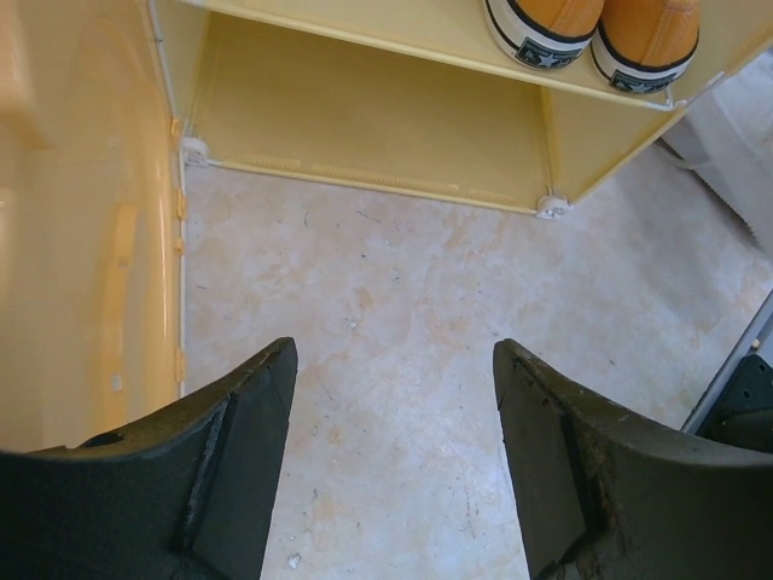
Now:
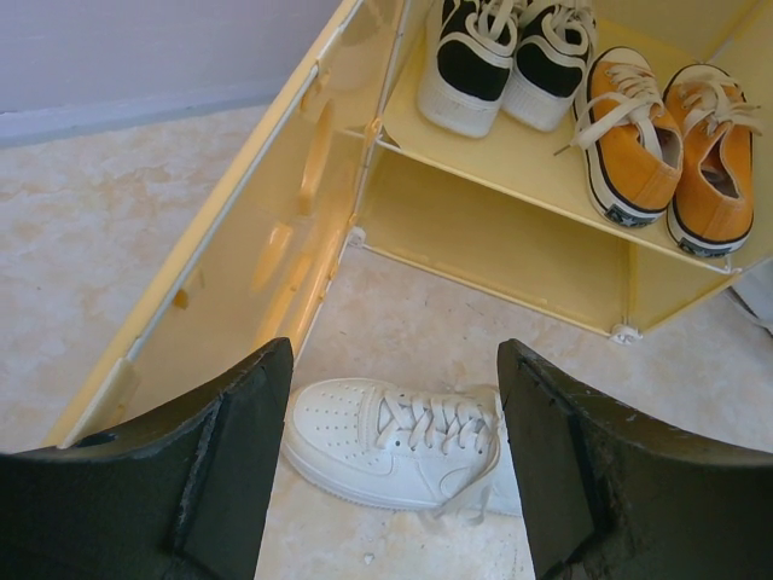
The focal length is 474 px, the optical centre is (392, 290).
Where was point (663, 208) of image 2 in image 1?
[591, 32]
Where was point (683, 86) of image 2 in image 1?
out of view
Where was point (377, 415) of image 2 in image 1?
hidden
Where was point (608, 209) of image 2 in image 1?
[519, 47]
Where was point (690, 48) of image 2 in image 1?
out of view
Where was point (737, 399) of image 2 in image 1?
[674, 256]
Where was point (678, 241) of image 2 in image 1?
[609, 76]
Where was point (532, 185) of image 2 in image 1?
[407, 28]
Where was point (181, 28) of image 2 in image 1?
out of view
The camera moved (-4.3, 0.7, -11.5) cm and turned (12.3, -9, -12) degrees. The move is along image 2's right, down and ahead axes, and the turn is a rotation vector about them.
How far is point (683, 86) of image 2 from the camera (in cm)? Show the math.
Same point in image 1: out of view, so can't triangulate
Depth by eye ≈ 48.0 cm
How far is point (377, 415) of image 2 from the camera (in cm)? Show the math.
Same point in image 1: hidden, so can't triangulate
Depth by eye ≈ 38.2 cm
